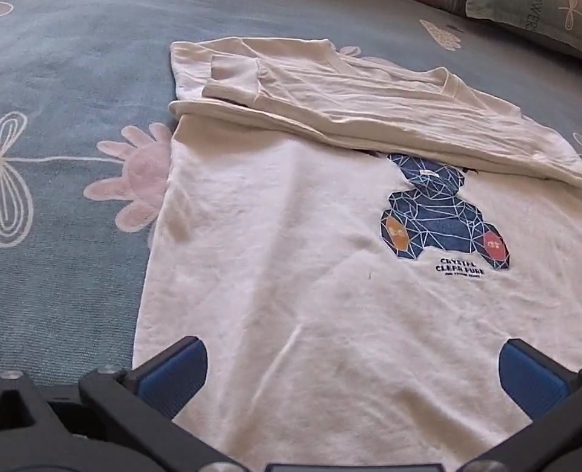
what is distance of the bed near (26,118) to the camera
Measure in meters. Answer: 0.299 m
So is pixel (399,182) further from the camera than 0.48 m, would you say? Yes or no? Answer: no
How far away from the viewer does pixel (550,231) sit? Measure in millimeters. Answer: 348 mm
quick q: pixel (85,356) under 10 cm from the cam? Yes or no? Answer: no
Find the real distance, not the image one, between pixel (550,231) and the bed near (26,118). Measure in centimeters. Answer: 44.5 cm
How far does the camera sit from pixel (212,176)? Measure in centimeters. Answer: 29.8 cm
